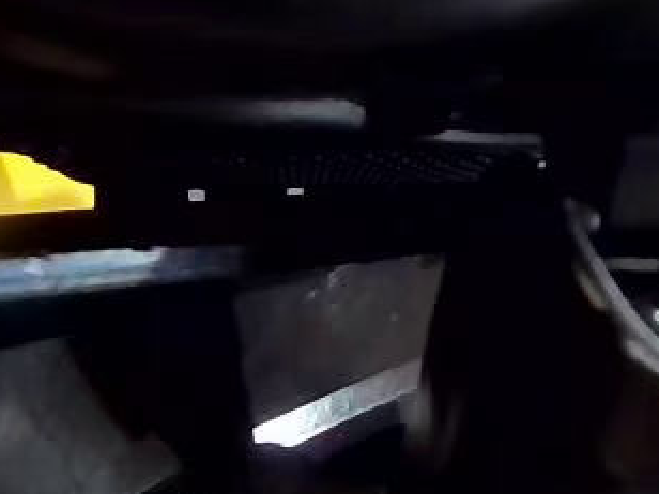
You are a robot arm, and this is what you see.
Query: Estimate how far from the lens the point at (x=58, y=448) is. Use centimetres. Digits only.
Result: 8.0
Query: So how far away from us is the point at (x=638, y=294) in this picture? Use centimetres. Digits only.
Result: 5.3
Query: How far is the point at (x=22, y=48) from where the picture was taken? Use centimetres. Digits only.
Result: 5.3
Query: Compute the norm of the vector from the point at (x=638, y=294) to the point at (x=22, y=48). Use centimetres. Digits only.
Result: 5.4
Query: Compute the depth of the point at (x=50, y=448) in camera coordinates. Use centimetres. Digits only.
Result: 8.0
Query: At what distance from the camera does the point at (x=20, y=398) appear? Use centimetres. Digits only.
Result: 7.3
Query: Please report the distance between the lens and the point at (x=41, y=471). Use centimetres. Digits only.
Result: 8.0
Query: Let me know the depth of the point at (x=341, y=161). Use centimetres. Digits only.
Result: 7.2
